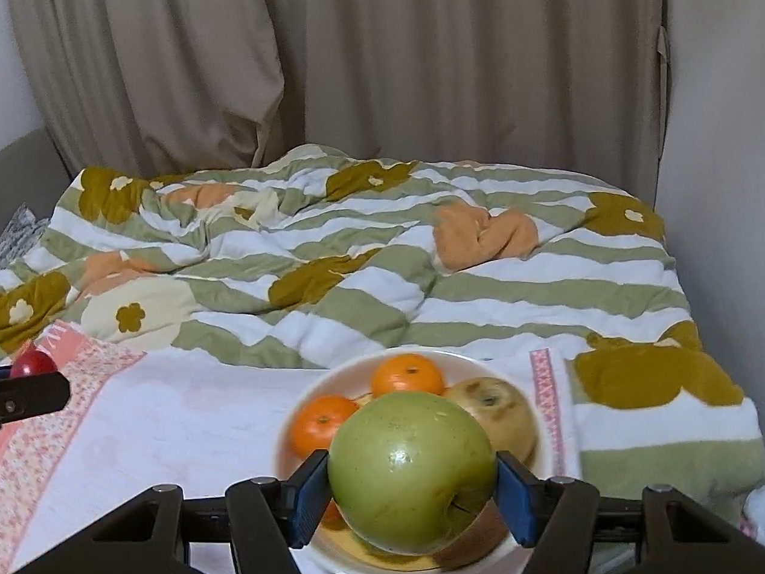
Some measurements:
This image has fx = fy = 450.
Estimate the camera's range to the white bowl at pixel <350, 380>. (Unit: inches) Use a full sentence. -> The range from the camera to the white bowl at pixel <350, 380> is 14.6 in.
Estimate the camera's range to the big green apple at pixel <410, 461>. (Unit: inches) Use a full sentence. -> The range from the camera to the big green apple at pixel <410, 461> is 4.5 in.
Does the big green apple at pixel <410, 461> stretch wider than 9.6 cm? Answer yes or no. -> no
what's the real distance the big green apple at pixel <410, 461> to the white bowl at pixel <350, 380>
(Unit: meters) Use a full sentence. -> As the crow flies, the big green apple at pixel <410, 461> to the white bowl at pixel <350, 380> is 0.260 m.
